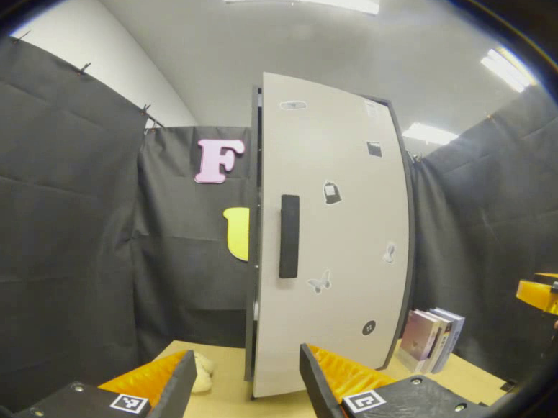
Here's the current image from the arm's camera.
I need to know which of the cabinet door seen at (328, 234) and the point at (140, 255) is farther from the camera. Checking the cabinet door seen at (328, 234) against the point at (140, 255), the farther from the camera turns out to be the point at (140, 255).
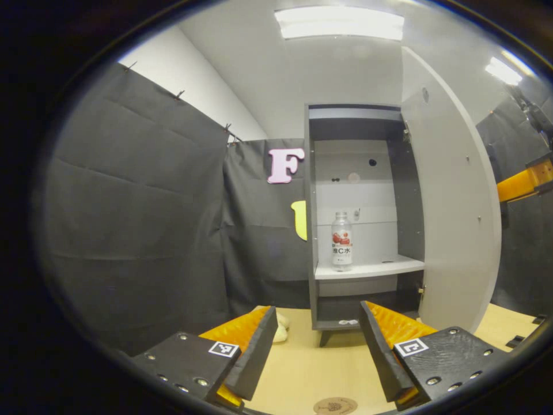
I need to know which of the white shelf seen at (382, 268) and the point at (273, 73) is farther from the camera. Checking the white shelf seen at (382, 268) against the point at (273, 73), the farther from the camera turns out to be the point at (273, 73).
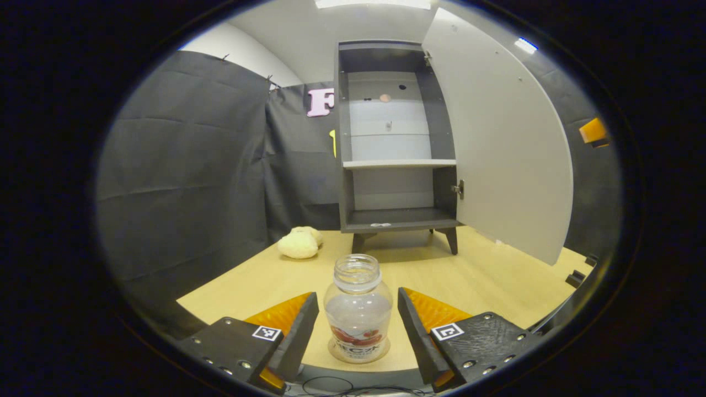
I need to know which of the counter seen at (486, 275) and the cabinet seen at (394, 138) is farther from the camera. Checking the counter seen at (486, 275) against the cabinet seen at (394, 138), the farther from the camera turns out to be the cabinet.
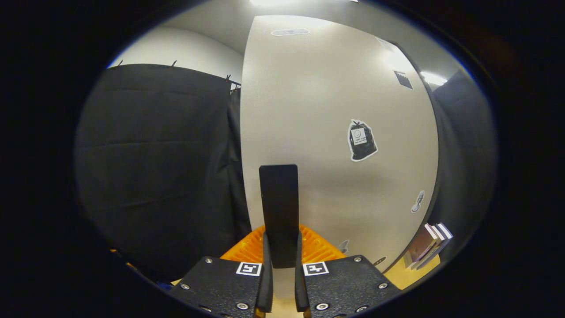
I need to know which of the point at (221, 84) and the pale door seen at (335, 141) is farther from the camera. Checking the point at (221, 84) against the pale door seen at (335, 141), the farther from the camera turns out to be the point at (221, 84).
